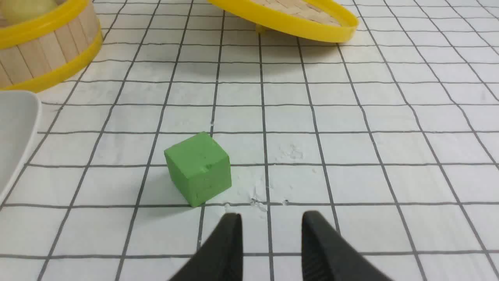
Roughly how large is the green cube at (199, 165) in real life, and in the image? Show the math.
Physical span ≈ 4.7 cm
Edges: (184, 140), (216, 194)
Span in pixels = √((216 − 184)² + (194 − 140)²) = 63 px
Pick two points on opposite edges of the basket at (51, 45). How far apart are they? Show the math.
Physical span ≈ 6.7 cm
Edges: (39, 17), (57, 83)
Span in pixels = √((57 − 39)² + (83 − 17)²) = 68 px
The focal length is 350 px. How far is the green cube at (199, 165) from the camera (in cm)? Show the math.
Depth = focal length × physical span / span in pixels = 350 × 4.7 / 63 = 26.1 cm
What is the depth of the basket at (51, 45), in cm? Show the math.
Depth = focal length × physical span / span in pixels = 350 × 6.7 / 68 = 34.5 cm
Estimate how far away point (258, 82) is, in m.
0.387
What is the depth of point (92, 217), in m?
0.256
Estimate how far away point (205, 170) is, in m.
0.244
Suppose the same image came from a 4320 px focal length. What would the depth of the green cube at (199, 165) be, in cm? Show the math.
Depth = focal length × physical span / span in pixels = 4320 × 4.7 / 63 = 322.3 cm
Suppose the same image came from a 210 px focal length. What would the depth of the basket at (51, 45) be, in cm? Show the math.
Depth = focal length × physical span / span in pixels = 210 × 6.7 / 68 = 20.7 cm
